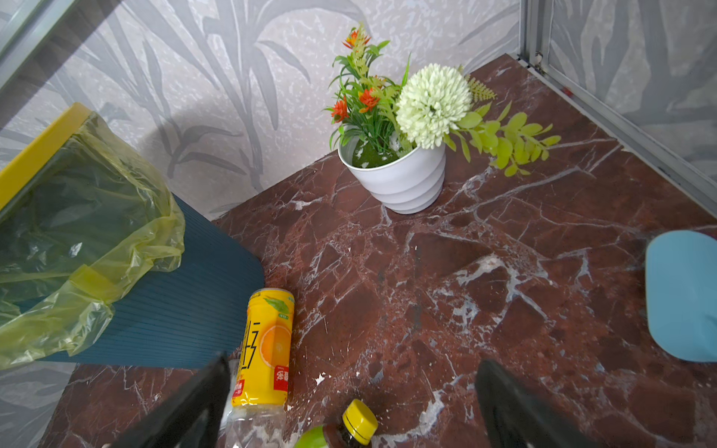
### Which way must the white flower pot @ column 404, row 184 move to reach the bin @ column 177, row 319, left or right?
Left.

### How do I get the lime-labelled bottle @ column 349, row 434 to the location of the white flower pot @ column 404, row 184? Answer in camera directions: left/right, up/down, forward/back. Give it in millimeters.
Right 63 millimetres, then up 221 millimetres, then forward 66 millimetres.

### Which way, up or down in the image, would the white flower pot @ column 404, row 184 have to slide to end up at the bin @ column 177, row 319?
Down.

